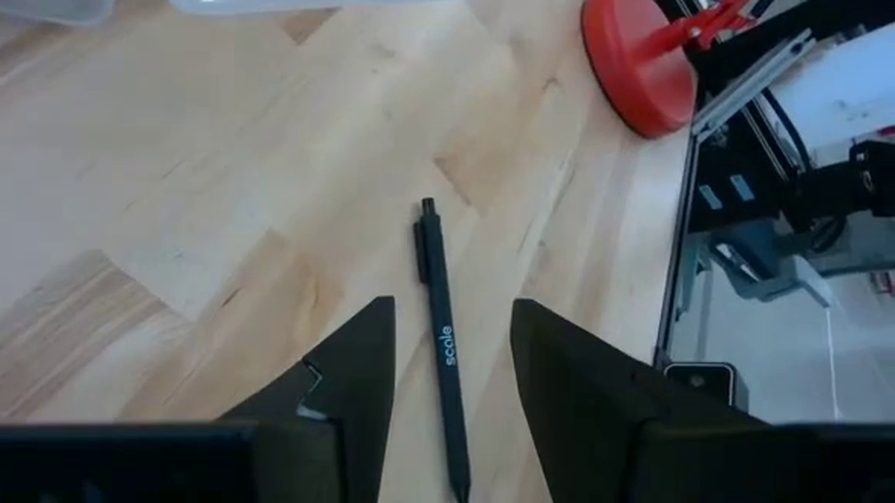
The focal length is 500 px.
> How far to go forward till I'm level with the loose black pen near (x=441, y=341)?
0.104 m
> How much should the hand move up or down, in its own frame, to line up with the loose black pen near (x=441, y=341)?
down 0.071 m
